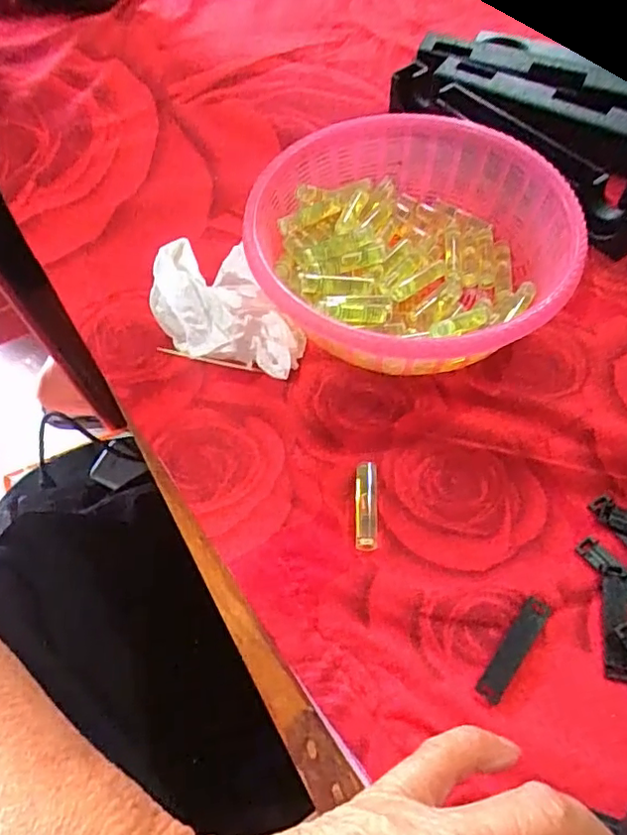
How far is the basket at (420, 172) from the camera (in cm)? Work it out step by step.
Endpoints: (242, 244), (587, 244)
Actual size ≈ 18.8 cm
Size in the image = 587 − 242 = 345 px
Focal length ≈ 590 px
Depth = focal length × actual size ÷ size in the image = 590 × 18.8 ÷ 345 = 32.2 cm
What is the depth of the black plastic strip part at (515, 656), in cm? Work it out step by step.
Endpoints: (542, 601), (483, 698)
Actual size ≈ 4.7 cm
Size in the image = √((542 − 483)² + (698 − 601)²) = 114 px
Depth = focal length × actual size ÷ size in the image = 590 × 4.7 ÷ 114 = 24.3 cm
